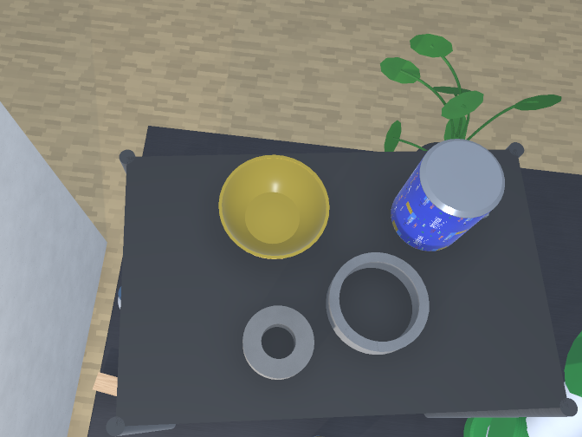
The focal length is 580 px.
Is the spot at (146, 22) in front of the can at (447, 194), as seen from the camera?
No

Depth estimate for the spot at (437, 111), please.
2205 mm

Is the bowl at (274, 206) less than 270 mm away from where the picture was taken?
No

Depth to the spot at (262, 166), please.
577 mm

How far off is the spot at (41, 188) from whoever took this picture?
1311 mm

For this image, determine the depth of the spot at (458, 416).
812 mm

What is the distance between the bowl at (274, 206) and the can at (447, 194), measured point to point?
178 mm

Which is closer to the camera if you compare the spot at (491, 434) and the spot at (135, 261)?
The spot at (135, 261)

